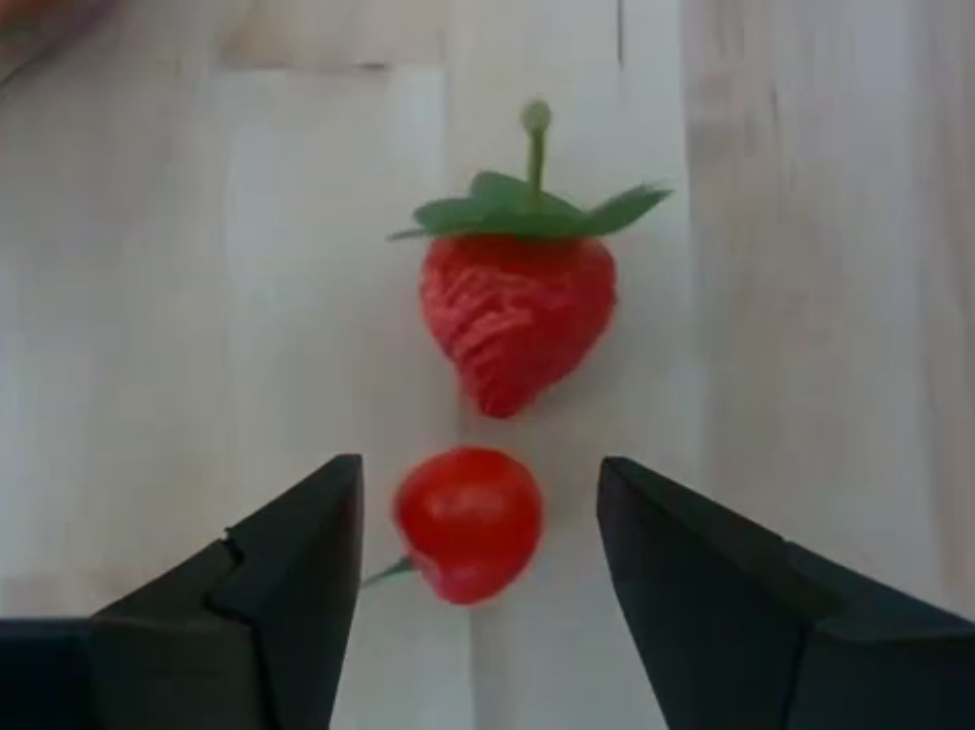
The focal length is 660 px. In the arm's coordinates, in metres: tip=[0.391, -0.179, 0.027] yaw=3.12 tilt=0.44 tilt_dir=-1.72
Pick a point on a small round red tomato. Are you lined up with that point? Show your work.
Small round red tomato: at (469, 524)
Spot straight below the gripper: (483, 483)
Error right in the image ≈ -0.002 m
Error up in the image ≈ -0.006 m
Image right, in the arm's axes = (cos(yaw), sin(yaw)) = (cos(3.12), sin(3.12)) = (-1.000, 0.022)
Image up, in the arm's axes = (-sin(yaw), cos(yaw)) = (-0.022, -1.000)
Move = error right · image right + error up · image up = -0.002 · (-1.000, 0.022) + (-0.006) · (-0.022, -1.000) = (0.002, 0.006) m
Target = tip + move = (0.391, -0.179) + (0.002, 0.006) = (0.393, -0.173) m
Length of the move = √(0.002² + 0.006²) = 0.006 m
Lined up (within 0.02 m)? 0.006 < 0.02, so yes
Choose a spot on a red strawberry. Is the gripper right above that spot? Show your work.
Red strawberry: at (518, 301)
Spot straight below the gripper: (483, 483)
Error right in the image ≈ 0.004 m
Error up in the image ≈ 0.028 m
Image right, in the arm's axes = (cos(yaw), sin(yaw)) = (cos(3.12), sin(3.12)) = (-1.000, 0.022)
Image up, in the arm's axes = (-sin(yaw), cos(yaw)) = (-0.022, -1.000)
Move = error right · image right + error up · image up = 0.004 · (-1.000, 0.022) + 0.028 · (-0.022, -1.000) = (-0.005, -0.028) m
Target = tip + move = (0.391, -0.179) + (-0.005, -0.028) = (0.386, -0.207) m
Length of the move = √((-0.005)² + (-0.028)²) = 0.028 m
Lined up (within 0.02 m)? 0.028 ≥ 0.02, so no
